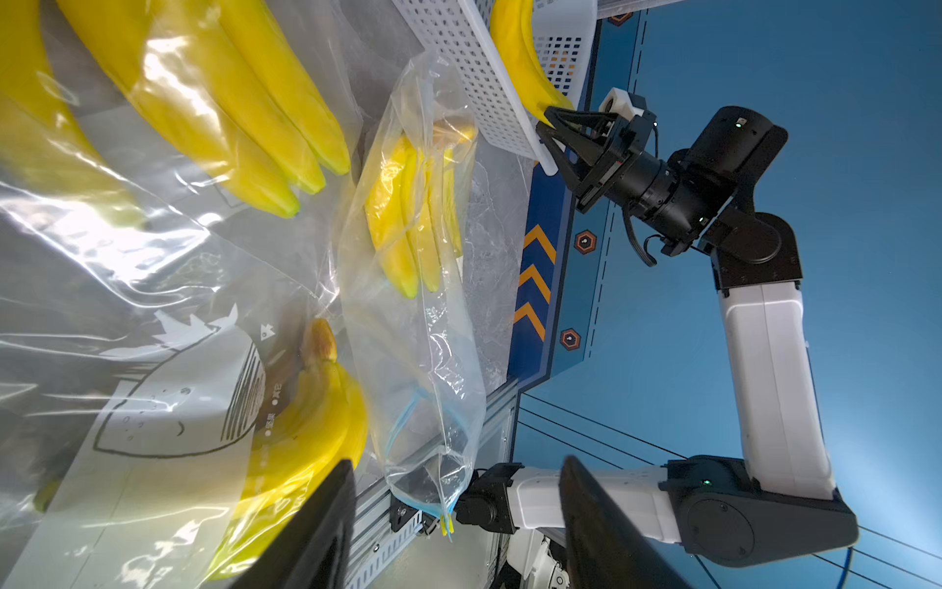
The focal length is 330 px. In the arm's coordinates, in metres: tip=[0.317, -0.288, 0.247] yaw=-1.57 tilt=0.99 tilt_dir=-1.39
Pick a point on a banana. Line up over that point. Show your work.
Banana: at (253, 29)
Where the gripper would land: (193, 320)
Error right in the image ≈ 0.062 m
Error up in the image ≈ 0.153 m
Image right, in the arm's axes = (cos(yaw), sin(yaw)) = (cos(-1.57), sin(-1.57)) = (0.001, -1.000)
Image up, in the arm's axes = (-sin(yaw), cos(yaw)) = (1.000, 0.001)
Move = error right · image right + error up · image up = 0.062 · (0.001, -1.000) + 0.153 · (1.000, 0.001) = (0.153, -0.062) m
Goal = tip + move = (0.317, -0.288) + (0.153, -0.062) = (0.470, -0.350) m
Length of the move = √(0.153² + (-0.062)²) = 0.165 m
Lined up already (within 0.02 m)? 0.165 ≥ 0.02, so no
